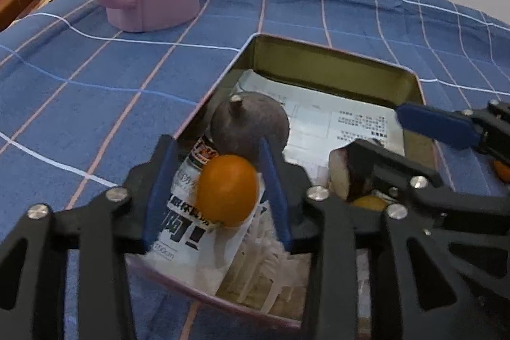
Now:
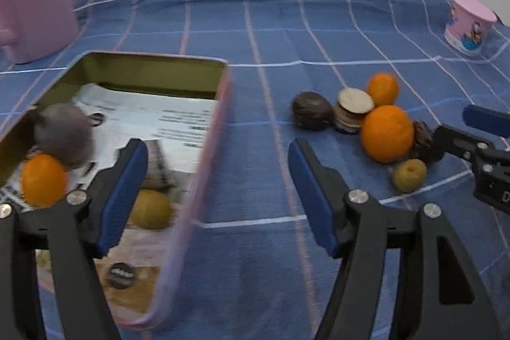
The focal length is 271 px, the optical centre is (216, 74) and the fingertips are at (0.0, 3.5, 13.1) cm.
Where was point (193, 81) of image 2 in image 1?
[370, 85]
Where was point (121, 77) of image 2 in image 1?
[288, 68]
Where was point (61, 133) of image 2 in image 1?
[265, 130]
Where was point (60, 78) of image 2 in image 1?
[236, 59]
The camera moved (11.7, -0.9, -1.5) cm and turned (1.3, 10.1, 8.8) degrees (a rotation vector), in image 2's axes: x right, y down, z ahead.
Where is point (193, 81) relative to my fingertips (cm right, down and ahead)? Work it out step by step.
Match in image 1: (370, 85)
Lens distortion: too large to triangulate
Depth by eye ~ 24.3 cm
Right of the camera = (x - centre x) * depth / focal length = (193 - 216) * 24.3 / 271 = -2.1 cm
Down from the camera = (y - centre y) * depth / focal length = (81 - 74) * 24.3 / 271 = 0.6 cm
From the fingertips = (right, down, depth) - fingertips = (-2.1, 0.6, 24.3) - (0.0, 3.5, 13.1) = (-2.1, -2.9, 11.2) cm
Between the fingers? no
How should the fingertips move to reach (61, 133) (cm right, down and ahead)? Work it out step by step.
Match in image 1: (265, 130)
Lens distortion: too large to triangulate
Depth by eye ~ 16.5 cm
Right of the camera ~ -10.9 cm
Down from the camera ~ 4.1 cm
From the fingertips = (right, down, depth) - fingertips = (-10.9, 4.1, 16.5) - (0.0, 3.5, 13.1) = (-10.9, 0.6, 3.4) cm
Between the fingers? no
